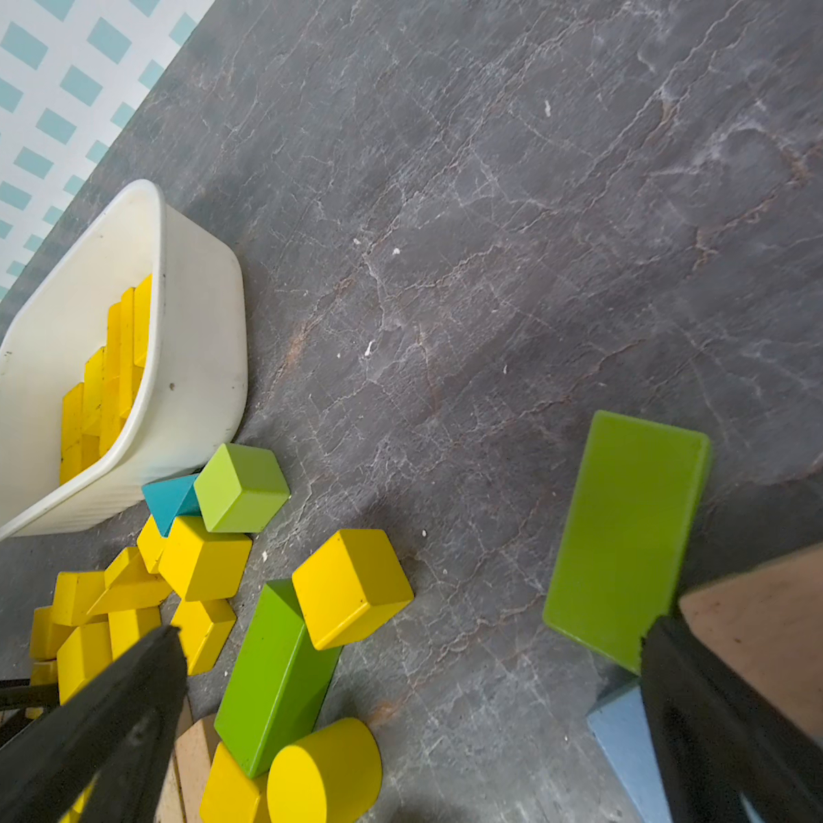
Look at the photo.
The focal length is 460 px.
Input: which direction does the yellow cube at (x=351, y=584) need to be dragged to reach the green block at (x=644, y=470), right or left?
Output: right
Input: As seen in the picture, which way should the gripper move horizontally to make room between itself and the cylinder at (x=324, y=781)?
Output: right
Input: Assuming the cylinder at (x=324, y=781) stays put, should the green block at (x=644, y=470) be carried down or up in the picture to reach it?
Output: down
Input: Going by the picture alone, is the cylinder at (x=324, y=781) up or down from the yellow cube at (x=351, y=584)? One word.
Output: down
